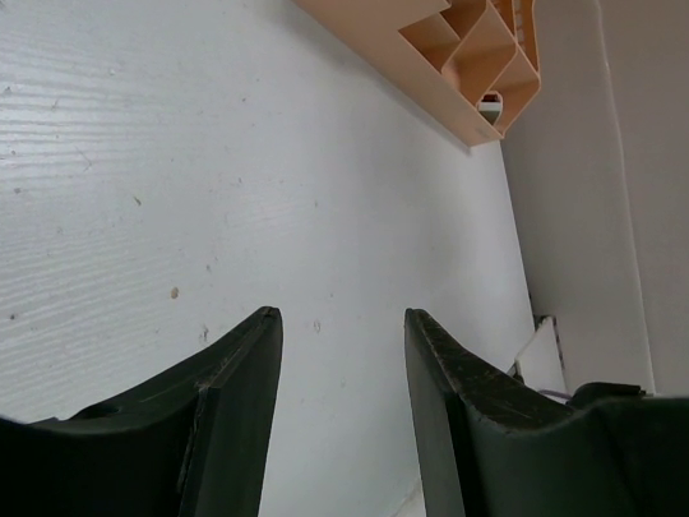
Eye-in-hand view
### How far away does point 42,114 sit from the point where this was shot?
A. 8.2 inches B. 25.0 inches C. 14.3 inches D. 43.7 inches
A.

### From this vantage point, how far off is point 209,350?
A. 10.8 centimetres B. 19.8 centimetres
A.

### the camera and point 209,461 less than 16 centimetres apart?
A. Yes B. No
A.

